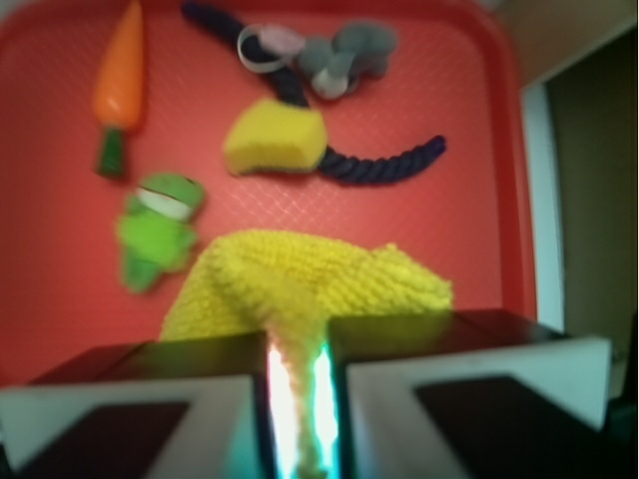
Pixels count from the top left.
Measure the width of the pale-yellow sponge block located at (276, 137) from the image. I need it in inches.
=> 1.6
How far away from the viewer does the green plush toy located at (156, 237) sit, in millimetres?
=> 189
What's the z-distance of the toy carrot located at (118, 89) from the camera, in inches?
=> 7.7
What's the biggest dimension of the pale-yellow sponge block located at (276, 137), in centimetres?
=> 6.0
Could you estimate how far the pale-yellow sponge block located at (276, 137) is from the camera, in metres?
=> 0.182
